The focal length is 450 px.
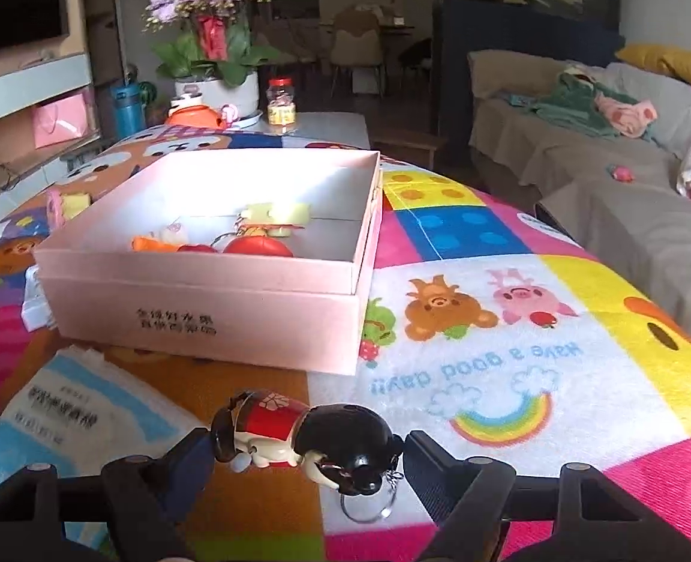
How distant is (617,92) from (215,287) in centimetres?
185.8

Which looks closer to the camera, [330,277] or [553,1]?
[330,277]

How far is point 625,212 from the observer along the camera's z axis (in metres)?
0.740

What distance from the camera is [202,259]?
0.702ft

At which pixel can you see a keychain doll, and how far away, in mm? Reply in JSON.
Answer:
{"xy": [308, 440], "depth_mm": 121}

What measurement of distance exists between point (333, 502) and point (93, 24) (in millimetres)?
3016

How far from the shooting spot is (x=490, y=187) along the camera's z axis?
5.249 feet

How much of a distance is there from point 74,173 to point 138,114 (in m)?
0.389

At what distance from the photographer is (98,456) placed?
5.29 inches

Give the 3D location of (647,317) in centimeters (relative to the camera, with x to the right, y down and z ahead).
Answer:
(22.1, 2.0, 27.2)

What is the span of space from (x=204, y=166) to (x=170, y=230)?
7.8 centimetres

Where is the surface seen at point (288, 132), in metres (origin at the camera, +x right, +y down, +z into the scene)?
(-0.153, -0.415, 1.197)

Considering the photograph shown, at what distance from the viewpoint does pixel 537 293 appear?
0.958 feet

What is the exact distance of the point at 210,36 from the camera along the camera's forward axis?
113.9 centimetres

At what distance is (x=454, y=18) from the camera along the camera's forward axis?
183.3 centimetres

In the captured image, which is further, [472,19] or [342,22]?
[342,22]

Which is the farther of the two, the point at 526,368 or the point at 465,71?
the point at 465,71

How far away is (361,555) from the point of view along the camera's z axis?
149 mm
